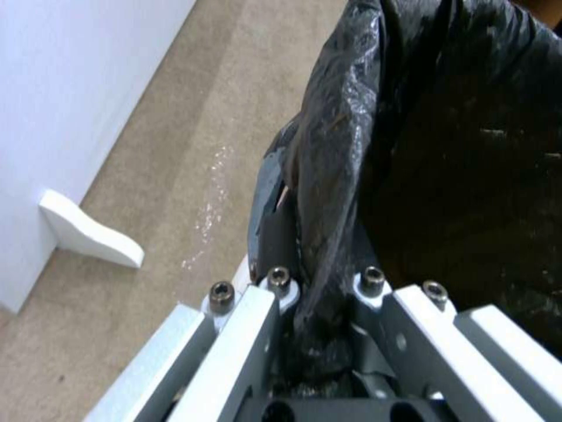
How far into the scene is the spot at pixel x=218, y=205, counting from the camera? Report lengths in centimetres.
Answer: 62.9 cm.
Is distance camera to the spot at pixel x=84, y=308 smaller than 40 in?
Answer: Yes.
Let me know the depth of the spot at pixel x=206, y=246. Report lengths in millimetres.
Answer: 582 mm.
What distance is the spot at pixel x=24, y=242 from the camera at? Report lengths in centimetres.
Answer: 42.3 cm.
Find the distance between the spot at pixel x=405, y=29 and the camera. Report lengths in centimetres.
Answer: 12.6 cm.
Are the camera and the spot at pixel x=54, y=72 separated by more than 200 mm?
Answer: Yes.
